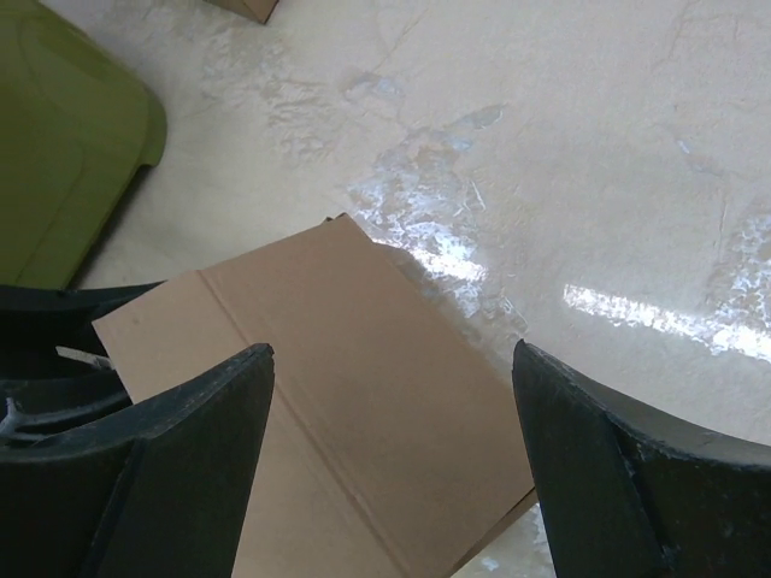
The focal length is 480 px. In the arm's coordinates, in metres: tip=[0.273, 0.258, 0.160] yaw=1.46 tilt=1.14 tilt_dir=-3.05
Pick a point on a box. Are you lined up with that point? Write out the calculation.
Box: pixel (392, 470)
Where the gripper would land if it went straight down: (469, 369)
Offset right in the picture ≈ -0.024 m
Offset up in the picture ≈ -0.043 m
Picture right, in the arm's axes = (cos(yaw), sin(yaw)) = (cos(1.46), sin(1.46)) = (0.111, 0.994)
Picture up, in the arm's axes = (-sin(yaw), cos(yaw)) = (-0.994, 0.111)
Move = offset right × picture right + offset up × picture up = -0.024 × (0.111, 0.994) + (-0.043) × (-0.994, 0.111) = (0.040, -0.029) m
Target = tip + move = (0.273, 0.258) + (0.040, -0.029) = (0.313, 0.229) m
Length of the move = √(0.040² + (-0.029)²) = 0.049 m
Lined up (within 0.02 m)? 0.049 ≥ 0.02, so no
